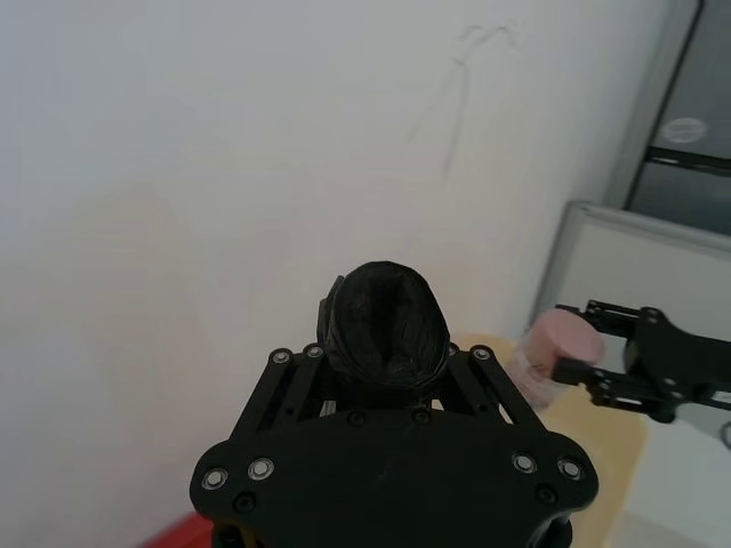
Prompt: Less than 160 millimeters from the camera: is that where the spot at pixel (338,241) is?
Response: no

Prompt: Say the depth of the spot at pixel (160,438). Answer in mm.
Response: 302 millimeters

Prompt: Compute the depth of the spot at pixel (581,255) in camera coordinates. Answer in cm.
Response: 87.2 centimeters

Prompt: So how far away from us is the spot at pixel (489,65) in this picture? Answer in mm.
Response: 452 millimeters

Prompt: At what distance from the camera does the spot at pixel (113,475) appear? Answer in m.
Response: 0.284 meters

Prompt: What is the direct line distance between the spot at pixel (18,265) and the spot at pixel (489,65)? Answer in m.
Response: 0.431 meters

